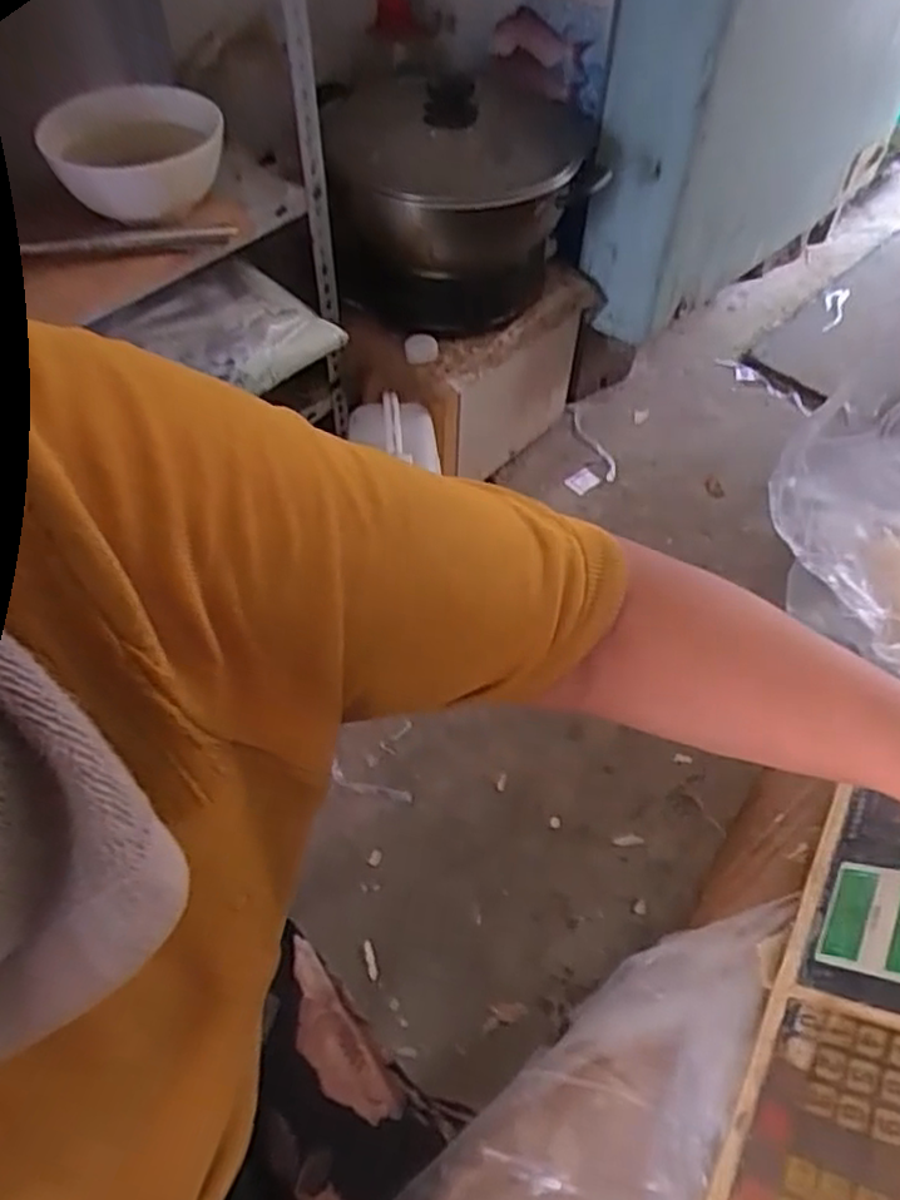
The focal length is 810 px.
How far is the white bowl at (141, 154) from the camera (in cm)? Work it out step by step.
Edge pixels: (35, 144), (223, 144)
True size ≈ 19.3 cm
Size in the image = 223 - 35 = 188 px
Distance from the camera = focal length · true size / size in the image = 810 · 19.3 / 188 = 83.2 cm
